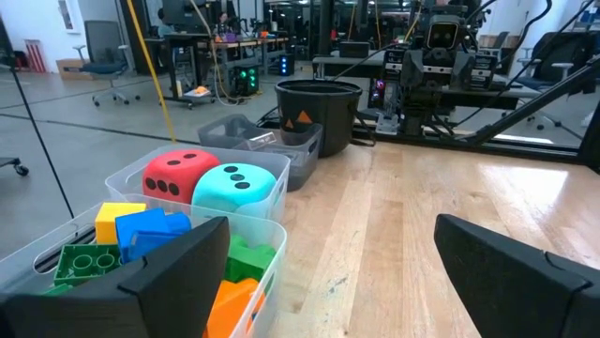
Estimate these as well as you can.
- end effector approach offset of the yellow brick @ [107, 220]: 144 mm.
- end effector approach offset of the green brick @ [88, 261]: 112 mm.
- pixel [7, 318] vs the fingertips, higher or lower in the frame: Lower.
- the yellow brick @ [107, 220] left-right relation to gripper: Left.
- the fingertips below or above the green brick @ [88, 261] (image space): Above.
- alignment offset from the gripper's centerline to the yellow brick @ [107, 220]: Left 187 mm, down 79 mm.
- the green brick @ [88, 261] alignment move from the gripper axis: Left 188 mm, down 99 mm.
